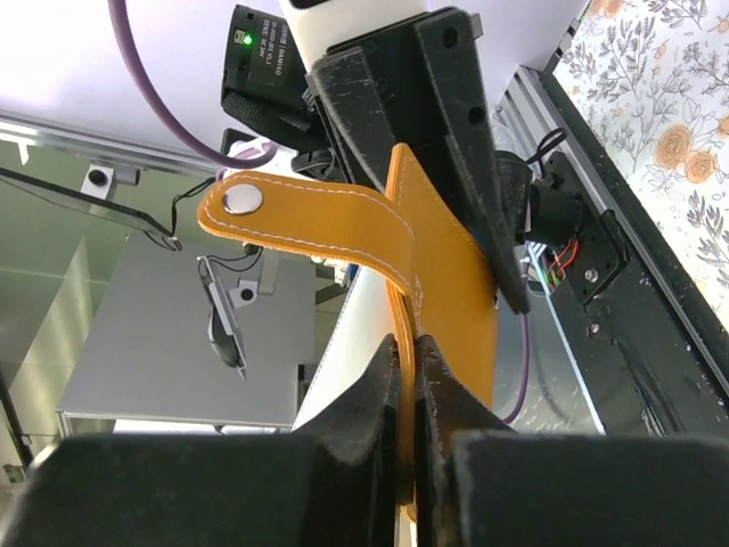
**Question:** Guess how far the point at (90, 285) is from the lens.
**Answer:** 348.0 cm

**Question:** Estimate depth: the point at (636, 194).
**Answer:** 46.0 cm

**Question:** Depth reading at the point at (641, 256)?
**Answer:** 44.3 cm

